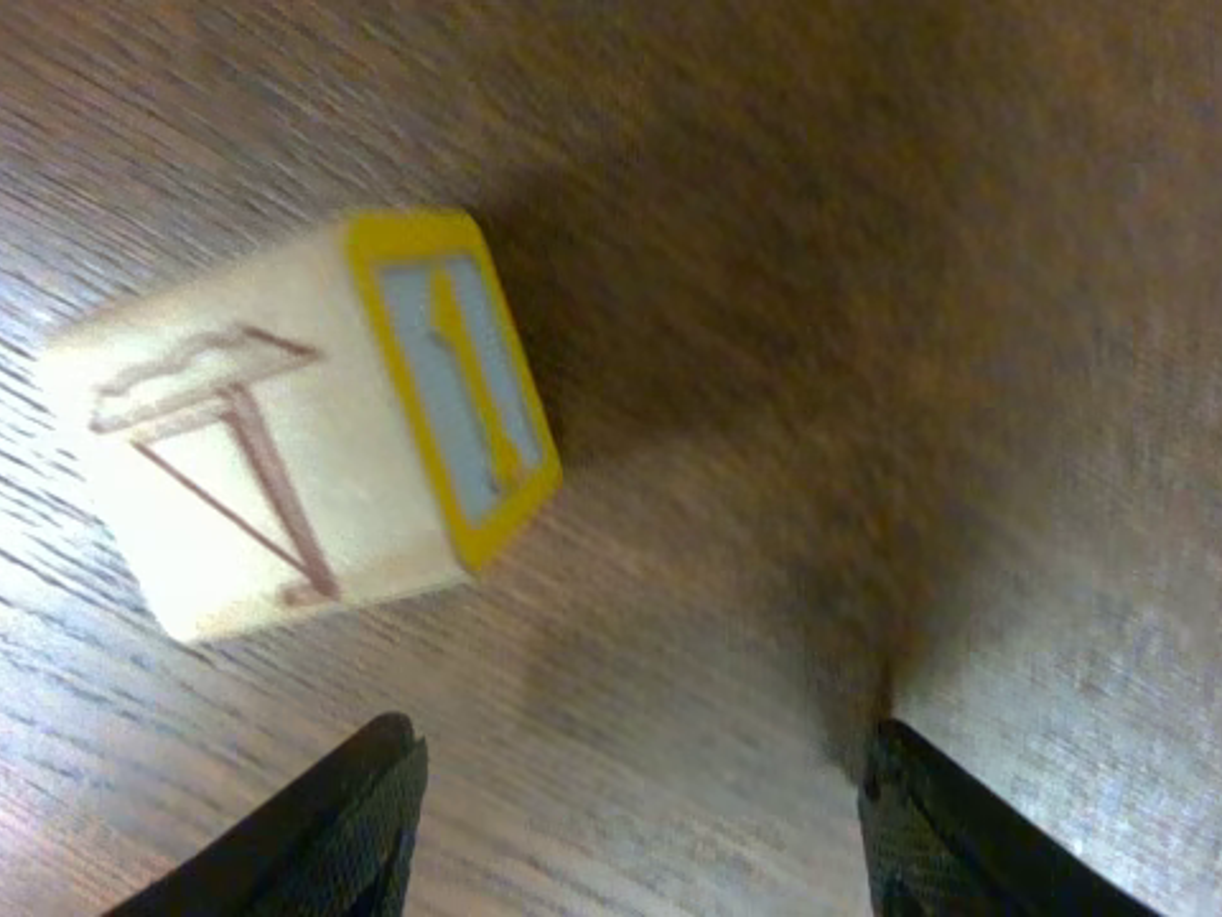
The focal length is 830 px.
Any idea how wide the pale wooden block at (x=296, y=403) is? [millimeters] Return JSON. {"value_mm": 27}
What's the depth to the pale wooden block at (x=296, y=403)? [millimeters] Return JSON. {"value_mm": 62}
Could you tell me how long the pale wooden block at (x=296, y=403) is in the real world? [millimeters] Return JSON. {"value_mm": 40}
